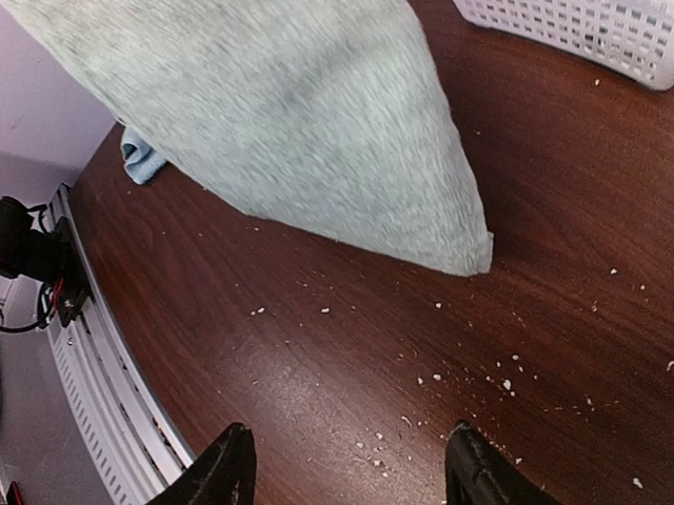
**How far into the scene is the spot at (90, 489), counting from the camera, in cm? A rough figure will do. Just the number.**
25

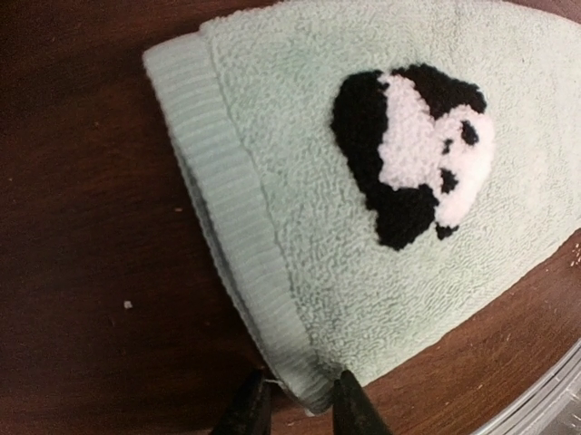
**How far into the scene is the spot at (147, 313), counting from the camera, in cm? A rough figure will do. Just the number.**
8

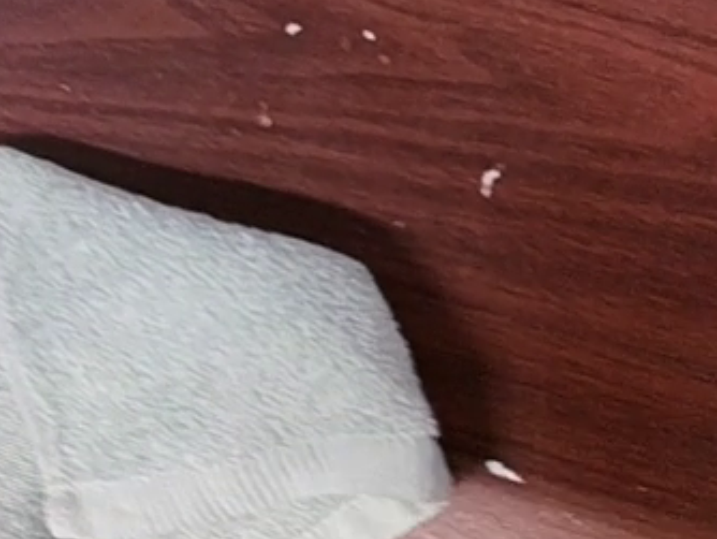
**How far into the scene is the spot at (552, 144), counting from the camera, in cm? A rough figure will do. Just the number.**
16

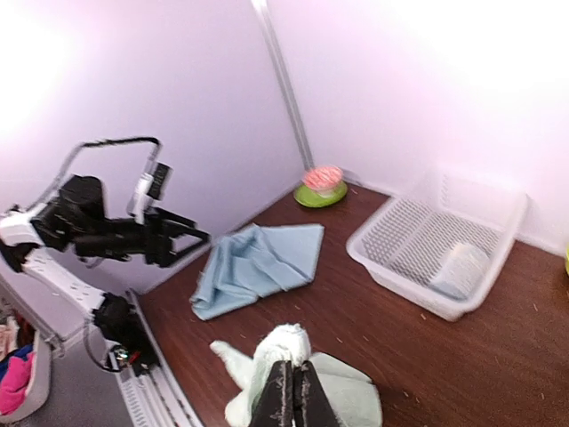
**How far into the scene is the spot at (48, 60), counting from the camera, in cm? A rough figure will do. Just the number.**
46

